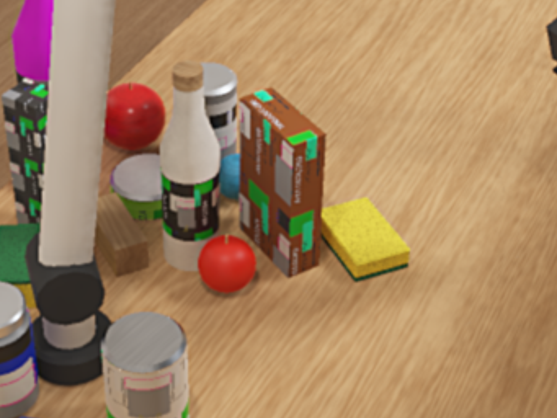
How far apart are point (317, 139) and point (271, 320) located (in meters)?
0.19

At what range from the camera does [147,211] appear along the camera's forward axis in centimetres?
137.3

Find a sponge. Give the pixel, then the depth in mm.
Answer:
(363, 240), 1328 mm

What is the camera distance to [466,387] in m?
1.21

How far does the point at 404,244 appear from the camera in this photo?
1.33 m

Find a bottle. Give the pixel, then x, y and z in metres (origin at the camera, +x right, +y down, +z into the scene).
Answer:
[188, 172], at (-0.089, -0.036, 1.242)

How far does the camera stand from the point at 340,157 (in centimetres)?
148.8

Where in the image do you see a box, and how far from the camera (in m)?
[281,182], 1.257 m

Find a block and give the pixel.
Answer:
[120,237]

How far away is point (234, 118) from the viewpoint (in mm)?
1414

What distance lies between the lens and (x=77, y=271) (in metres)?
1.11

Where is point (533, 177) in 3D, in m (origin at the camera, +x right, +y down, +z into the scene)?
(0.291, -0.037, 1.466)

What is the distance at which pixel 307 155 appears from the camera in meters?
1.23

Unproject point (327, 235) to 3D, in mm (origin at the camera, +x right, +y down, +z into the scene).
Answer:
(52, 28, 1352)

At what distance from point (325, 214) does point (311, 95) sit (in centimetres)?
27.4

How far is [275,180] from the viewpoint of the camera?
126.8 cm
